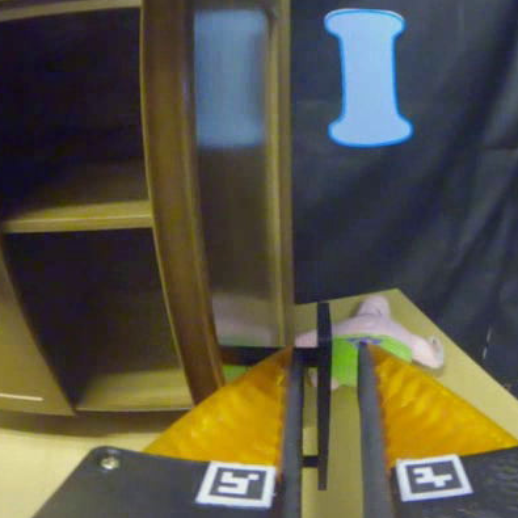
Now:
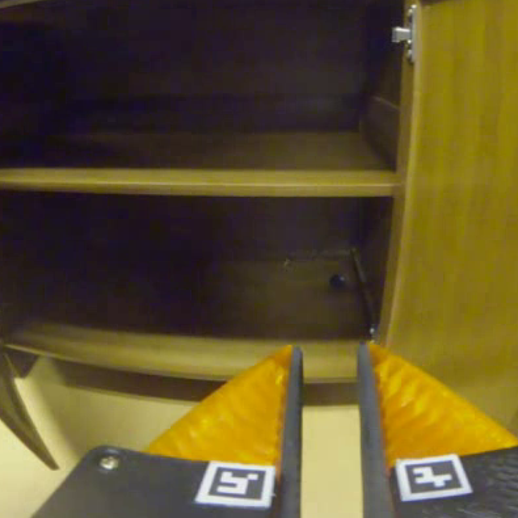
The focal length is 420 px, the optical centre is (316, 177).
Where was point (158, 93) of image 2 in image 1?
[39, 127]
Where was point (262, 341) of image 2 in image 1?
[169, 373]
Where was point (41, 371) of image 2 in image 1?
out of view
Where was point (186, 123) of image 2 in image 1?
[69, 156]
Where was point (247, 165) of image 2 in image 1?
[125, 199]
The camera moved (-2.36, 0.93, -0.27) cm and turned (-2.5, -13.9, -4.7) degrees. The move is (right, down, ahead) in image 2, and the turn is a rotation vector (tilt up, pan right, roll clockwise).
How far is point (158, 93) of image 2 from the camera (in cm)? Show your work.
Match in image 1: (39, 127)
Lens distortion: too large to triangulate
Estimated depth: about 63.6 cm
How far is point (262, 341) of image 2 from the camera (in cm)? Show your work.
Match in image 1: (169, 373)
Lens distortion: too large to triangulate
Estimated depth: about 53.4 cm
